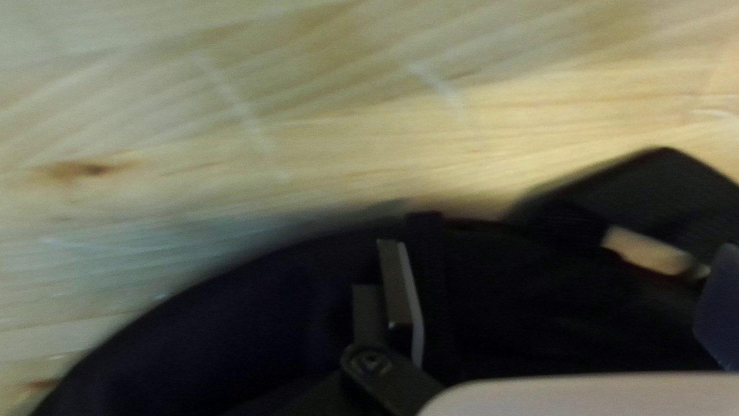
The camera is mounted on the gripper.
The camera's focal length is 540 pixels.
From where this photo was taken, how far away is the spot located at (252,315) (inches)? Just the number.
6.9

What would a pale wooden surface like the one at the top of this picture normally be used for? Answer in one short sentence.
A flat wooden surface like this is normally used for putting or working on things.

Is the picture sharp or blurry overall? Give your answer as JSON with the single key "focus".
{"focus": "blurry"}

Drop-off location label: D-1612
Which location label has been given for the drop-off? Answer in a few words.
Location D-1612

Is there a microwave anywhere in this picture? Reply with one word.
No

